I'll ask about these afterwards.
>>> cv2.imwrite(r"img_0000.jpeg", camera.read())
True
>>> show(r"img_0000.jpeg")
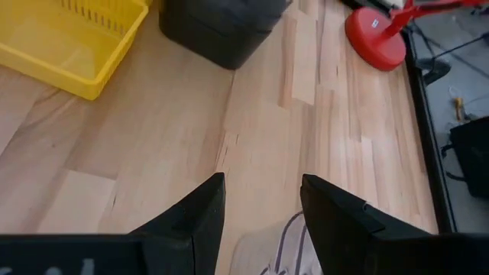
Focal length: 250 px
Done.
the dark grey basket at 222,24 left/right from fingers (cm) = left by 3.3
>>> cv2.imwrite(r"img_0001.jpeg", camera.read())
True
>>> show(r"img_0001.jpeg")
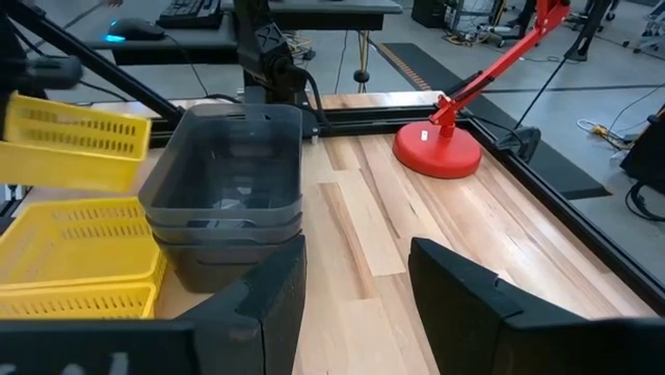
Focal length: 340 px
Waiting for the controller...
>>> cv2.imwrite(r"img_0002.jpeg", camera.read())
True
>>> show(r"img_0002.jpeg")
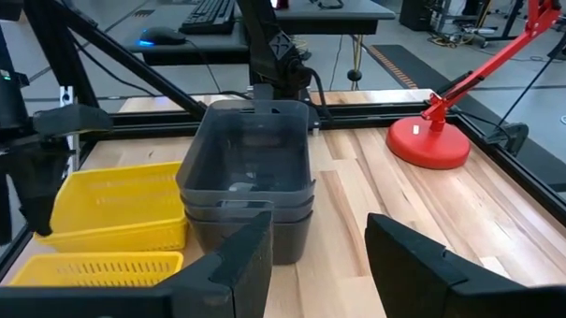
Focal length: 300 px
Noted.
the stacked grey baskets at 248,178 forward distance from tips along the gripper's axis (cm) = 35.8
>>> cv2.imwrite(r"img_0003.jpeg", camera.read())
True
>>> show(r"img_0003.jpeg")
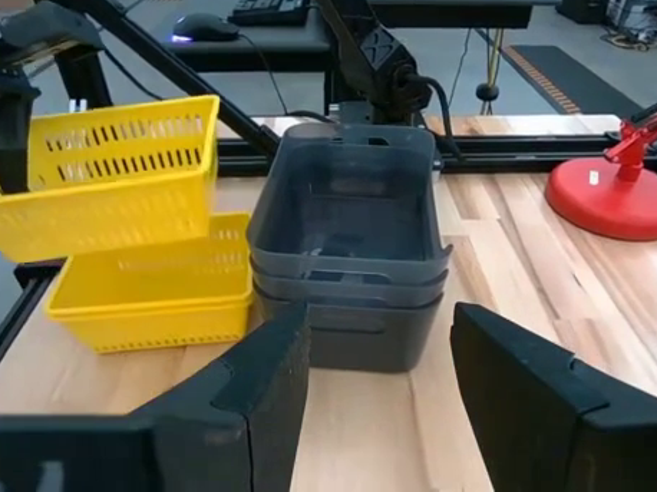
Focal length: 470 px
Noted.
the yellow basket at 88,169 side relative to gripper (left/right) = left
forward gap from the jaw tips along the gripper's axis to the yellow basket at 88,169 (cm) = 26.5
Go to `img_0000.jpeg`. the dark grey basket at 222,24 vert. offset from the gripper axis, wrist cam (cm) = up by 7.9
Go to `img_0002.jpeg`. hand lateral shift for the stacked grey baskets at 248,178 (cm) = left by 8.6
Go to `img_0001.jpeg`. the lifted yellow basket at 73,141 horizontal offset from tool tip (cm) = left by 31.1
